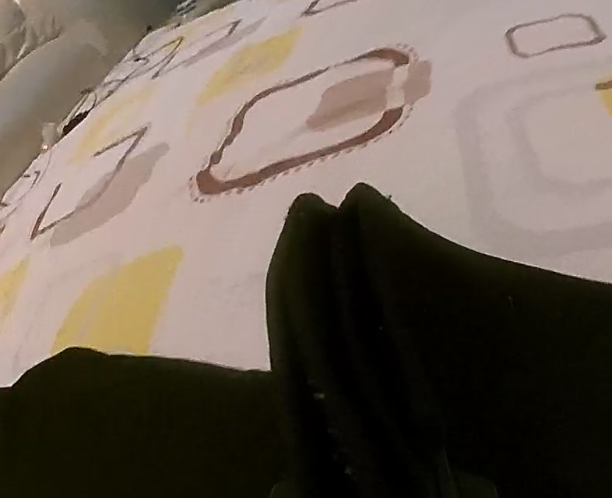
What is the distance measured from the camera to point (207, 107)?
2.347 feet

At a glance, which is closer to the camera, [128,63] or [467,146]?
[467,146]

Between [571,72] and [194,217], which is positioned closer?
[571,72]

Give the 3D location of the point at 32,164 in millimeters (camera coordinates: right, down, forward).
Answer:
(-747, -251, 1140)

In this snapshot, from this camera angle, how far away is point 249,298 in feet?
1.14

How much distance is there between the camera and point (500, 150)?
338mm

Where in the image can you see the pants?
(539, 392)

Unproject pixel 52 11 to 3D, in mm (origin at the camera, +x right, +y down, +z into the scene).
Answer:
(-902, -843, 1352)

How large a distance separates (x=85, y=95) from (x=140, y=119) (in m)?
0.67

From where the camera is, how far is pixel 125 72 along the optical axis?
1.38 meters

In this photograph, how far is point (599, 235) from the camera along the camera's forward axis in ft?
0.81

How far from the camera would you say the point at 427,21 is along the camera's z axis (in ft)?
1.97

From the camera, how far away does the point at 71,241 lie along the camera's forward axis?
0.63 metres

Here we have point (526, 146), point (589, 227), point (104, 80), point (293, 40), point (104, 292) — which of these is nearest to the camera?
point (589, 227)

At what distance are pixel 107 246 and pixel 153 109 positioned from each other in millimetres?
440

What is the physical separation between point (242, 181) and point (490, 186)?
0.25 meters

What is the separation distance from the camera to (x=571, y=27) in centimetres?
44.1

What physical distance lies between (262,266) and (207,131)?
0.34 m
